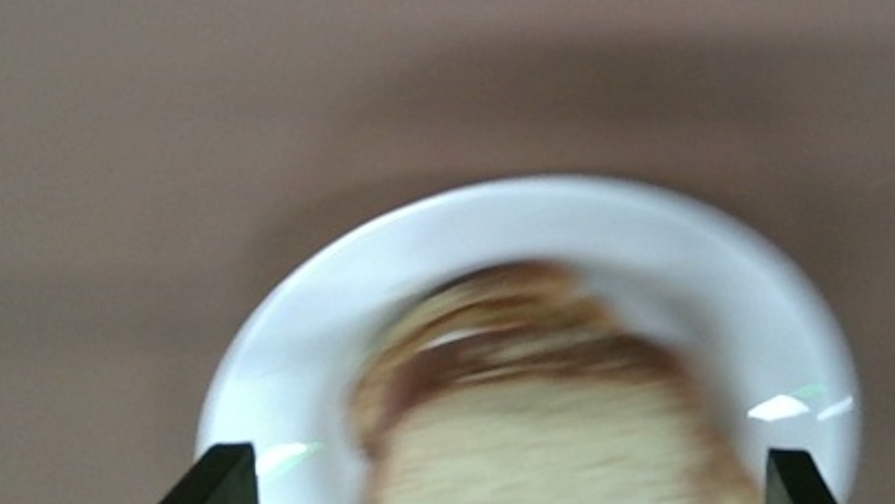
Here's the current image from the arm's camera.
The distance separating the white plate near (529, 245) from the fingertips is 0.121 m.
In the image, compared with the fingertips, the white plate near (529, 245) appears higher.
